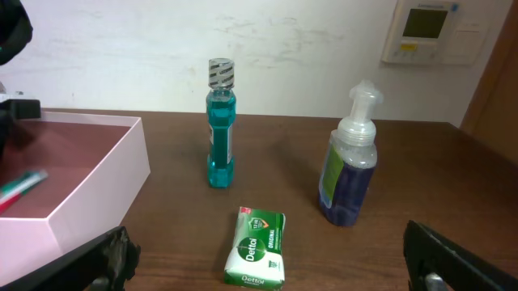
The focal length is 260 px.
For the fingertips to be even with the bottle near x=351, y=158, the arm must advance 19 centimeters.
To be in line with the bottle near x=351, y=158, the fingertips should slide 11 centimeters to the right.
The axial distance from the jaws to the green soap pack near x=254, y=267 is 10 centimeters.
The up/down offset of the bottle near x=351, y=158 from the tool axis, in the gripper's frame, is 7 centimeters down.
